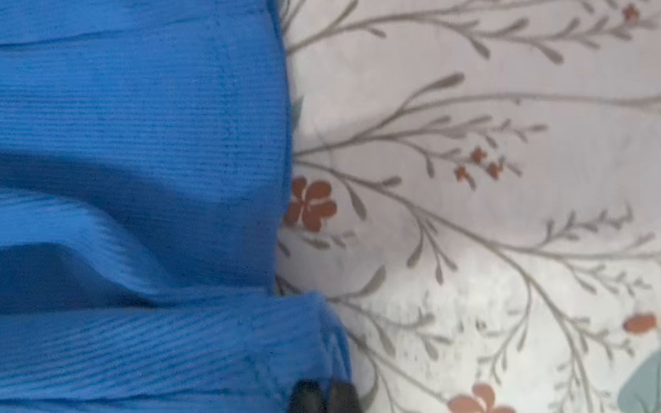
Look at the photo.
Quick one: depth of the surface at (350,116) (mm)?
128 mm.
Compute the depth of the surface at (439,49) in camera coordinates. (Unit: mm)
121 mm.
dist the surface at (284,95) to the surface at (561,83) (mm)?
74 mm.
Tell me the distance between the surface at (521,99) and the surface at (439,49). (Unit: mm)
25 mm.
